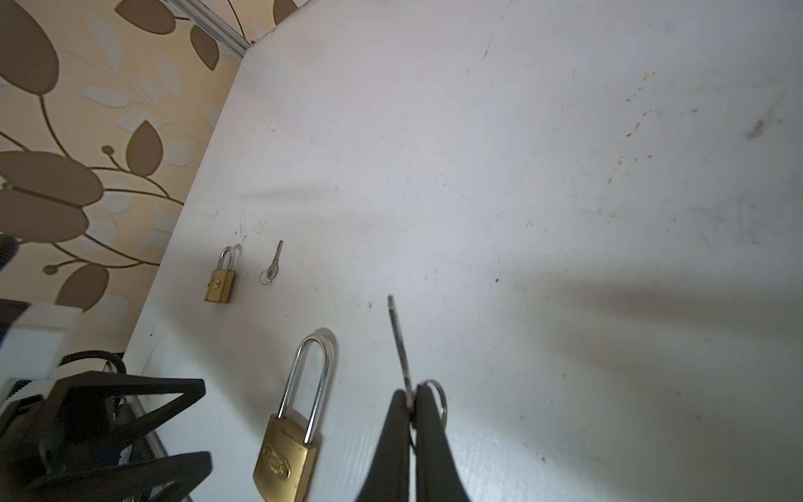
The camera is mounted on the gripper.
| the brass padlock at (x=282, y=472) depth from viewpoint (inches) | 8 |
